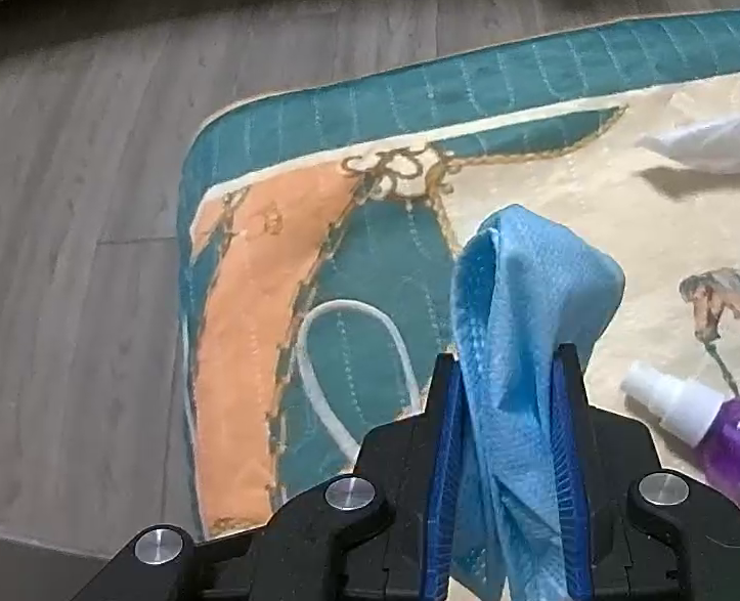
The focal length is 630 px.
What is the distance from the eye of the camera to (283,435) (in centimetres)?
24.5

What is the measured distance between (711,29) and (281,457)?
30.2cm

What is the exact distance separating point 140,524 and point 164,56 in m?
0.538

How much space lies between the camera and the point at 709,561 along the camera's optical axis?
0.189 feet

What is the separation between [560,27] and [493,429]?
63.9 centimetres

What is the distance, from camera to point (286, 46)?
2.245 feet

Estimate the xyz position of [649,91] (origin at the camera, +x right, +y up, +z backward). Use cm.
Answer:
(13.5, 10.2, -27.4)

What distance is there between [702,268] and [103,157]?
0.635 metres

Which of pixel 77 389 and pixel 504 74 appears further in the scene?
pixel 77 389

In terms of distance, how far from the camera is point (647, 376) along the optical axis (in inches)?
8.39

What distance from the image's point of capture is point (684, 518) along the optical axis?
65 millimetres

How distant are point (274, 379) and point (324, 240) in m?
0.066

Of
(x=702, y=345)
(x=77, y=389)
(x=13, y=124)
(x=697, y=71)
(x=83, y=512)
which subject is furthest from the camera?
(x=13, y=124)

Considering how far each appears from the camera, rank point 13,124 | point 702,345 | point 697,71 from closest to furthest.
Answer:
point 702,345, point 697,71, point 13,124

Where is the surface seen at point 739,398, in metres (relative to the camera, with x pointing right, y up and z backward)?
(0.130, -0.039, -0.198)

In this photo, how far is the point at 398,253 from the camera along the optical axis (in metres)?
0.272

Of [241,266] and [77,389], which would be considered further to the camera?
[77,389]

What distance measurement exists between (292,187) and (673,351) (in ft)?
0.600

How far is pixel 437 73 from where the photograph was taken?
0.983ft

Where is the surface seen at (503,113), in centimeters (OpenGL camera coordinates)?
(6.2, 8.9, -28.4)

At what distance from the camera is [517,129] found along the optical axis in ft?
0.919

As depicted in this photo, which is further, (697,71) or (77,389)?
(77,389)

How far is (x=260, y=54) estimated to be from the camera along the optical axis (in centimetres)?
68.5
